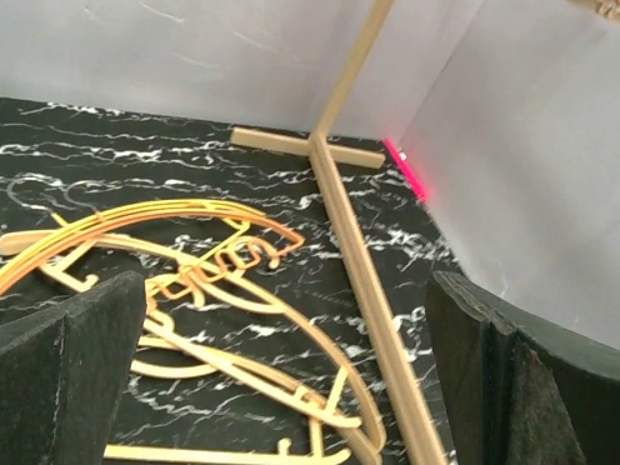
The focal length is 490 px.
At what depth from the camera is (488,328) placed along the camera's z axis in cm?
10.3

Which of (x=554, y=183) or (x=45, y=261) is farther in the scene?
(x=554, y=183)

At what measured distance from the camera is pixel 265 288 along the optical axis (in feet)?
1.935

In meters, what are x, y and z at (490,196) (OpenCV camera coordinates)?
(0.278, -0.055, 0.754)

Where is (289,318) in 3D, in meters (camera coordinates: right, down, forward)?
(-0.023, 0.095, 0.549)

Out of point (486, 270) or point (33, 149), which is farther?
point (486, 270)

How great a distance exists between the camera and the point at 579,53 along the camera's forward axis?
25.26 inches

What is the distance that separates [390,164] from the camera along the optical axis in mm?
895

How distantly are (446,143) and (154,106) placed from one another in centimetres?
48.3

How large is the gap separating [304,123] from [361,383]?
49.8 centimetres

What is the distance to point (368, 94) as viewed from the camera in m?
0.857

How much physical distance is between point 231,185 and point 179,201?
10.7cm

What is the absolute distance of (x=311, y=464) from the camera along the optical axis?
1.486 ft

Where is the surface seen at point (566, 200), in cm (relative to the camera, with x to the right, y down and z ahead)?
(34.0, -4.2, 64.5)

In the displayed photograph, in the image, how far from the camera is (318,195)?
2.469 feet

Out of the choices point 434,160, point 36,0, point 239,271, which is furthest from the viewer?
point 434,160

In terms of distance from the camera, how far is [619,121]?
0.592 m

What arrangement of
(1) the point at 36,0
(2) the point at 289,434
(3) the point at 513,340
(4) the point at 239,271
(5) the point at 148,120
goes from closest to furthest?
(3) the point at 513,340
(2) the point at 289,434
(4) the point at 239,271
(1) the point at 36,0
(5) the point at 148,120

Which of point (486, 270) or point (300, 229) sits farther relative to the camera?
point (486, 270)

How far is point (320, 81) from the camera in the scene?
31.82 inches

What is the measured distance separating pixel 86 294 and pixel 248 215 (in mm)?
512

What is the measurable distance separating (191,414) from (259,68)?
522 millimetres

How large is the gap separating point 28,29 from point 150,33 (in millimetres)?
153
